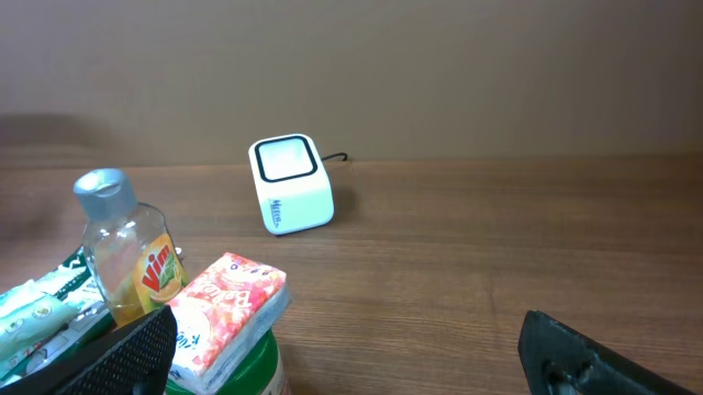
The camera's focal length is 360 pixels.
If the gripper moves 20 centimeters in the direction it points, is it still short of the bottle at (x=135, y=267), or not? True or false?
false
If the gripper moves 4 centimeters in the direction it points, is it still short of the green-lidded tub at (x=257, y=379), or not? True or false?
true
The green-lidded tub at (x=257, y=379) is the target. How far do I shift sideways and vertically to align?
You'd go 4.9 centimeters to the left and 9.9 centimeters down.
Operator question: is the bottle at (x=135, y=267) on the right of the gripper? True or false?
false
